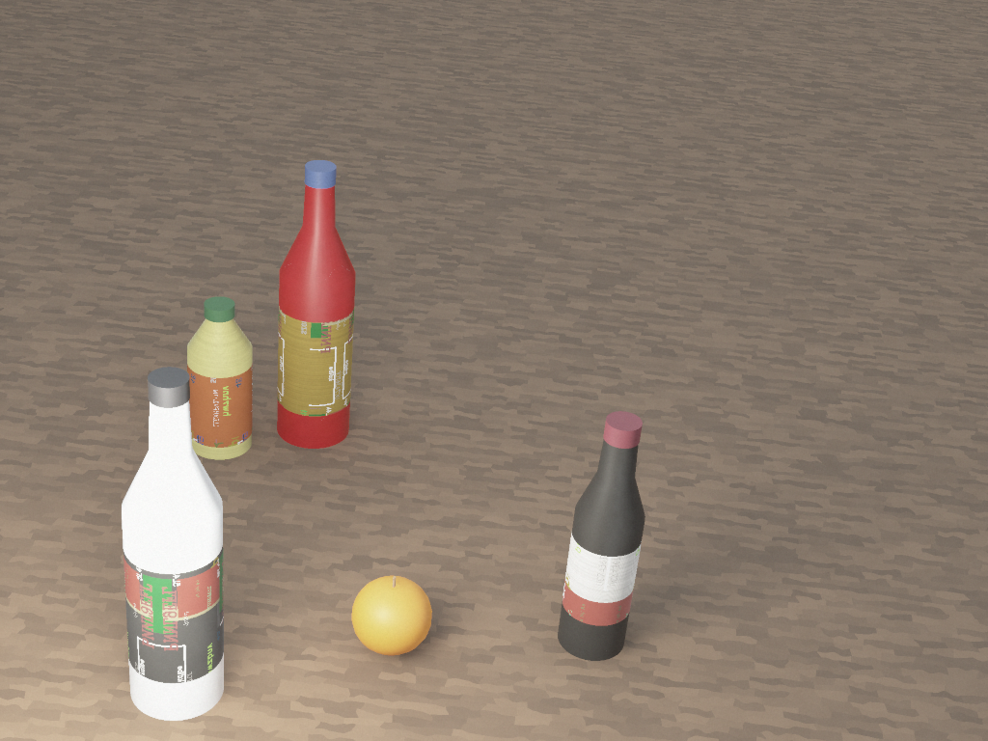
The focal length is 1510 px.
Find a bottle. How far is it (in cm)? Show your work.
Position in the image: (220, 383)
Edge pixels: (219, 296), (219, 458)
Apparent span = 458 - 296 = 162 px
Real span ≈ 17.0 cm
Depth = focal length * real span / apparent span = 1510 * 17.0 / 162 = 158.5 cm
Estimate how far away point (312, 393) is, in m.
1.533
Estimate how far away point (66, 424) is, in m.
1.568
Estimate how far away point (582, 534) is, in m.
1.265
